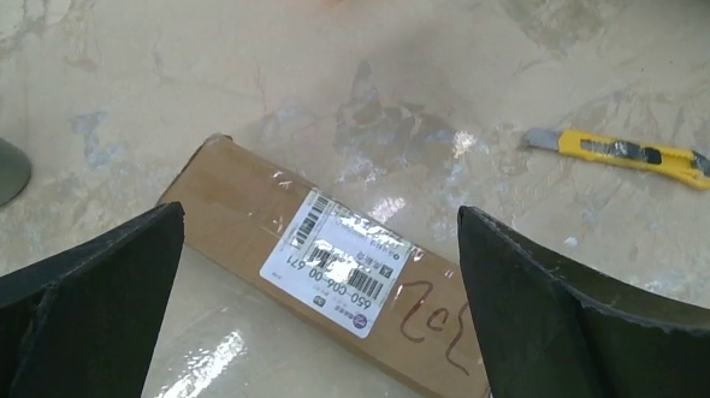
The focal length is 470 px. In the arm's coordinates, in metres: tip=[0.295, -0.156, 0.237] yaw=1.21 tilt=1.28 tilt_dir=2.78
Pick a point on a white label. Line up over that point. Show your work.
White label: pixel (338, 261)
Where the gripper would land: (333, 284)
Gap right in the image ~ 0.003 m
Gap up in the image ~ 0.014 m
Image right, in the arm's axes = (cos(yaw), sin(yaw)) = (cos(1.21), sin(1.21)) = (0.353, 0.936)
Image up, in the arm's axes = (-sin(yaw), cos(yaw)) = (-0.936, 0.353)
Move = gap right * image right + gap up * image up = 0.003 * (0.353, 0.936) + 0.014 * (-0.936, 0.353) = (-0.012, 0.008) m
New position = tip + move = (0.295, -0.156) + (-0.012, 0.008) = (0.283, -0.148) m
Length of the move = sqrt((-0.012)**2 + 0.008**2) = 0.014 m
Lined up before the move (within 0.02 m)? 0.014 < 0.02, so yes
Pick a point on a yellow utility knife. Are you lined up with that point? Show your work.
Yellow utility knife: pixel (686, 165)
Where the gripper would land: (333, 284)
Gap right in the image ~ 0.291 m
Gap up in the image ~ 0.100 m
Image right, in the arm's axes = (cos(yaw), sin(yaw)) = (cos(1.21), sin(1.21)) = (0.353, 0.936)
Image up, in the arm's axes = (-sin(yaw), cos(yaw)) = (-0.936, 0.353)
Move = gap right * image right + gap up * image up = 0.291 * (0.353, 0.936) + 0.100 * (-0.936, 0.353) = (0.009, 0.308) m
New position = tip + move = (0.295, -0.156) + (0.009, 0.308) = (0.304, 0.152) m
Length of the move = sqrt(0.009**2 + 0.308**2) = 0.308 m
Lined up (within 0.02 m)? 0.308 >= 0.02, so no
